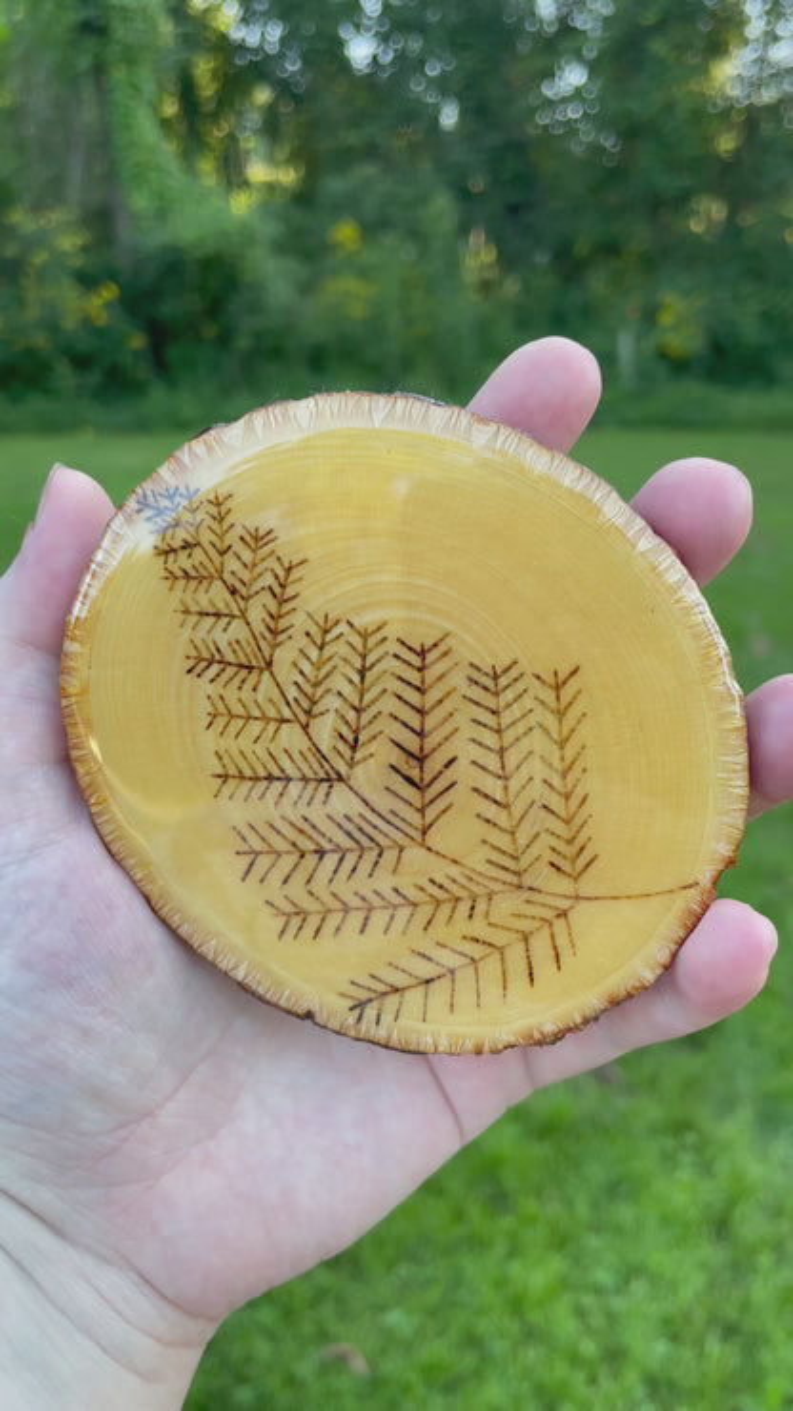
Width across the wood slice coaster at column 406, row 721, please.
Approx. 10.0 centimeters.
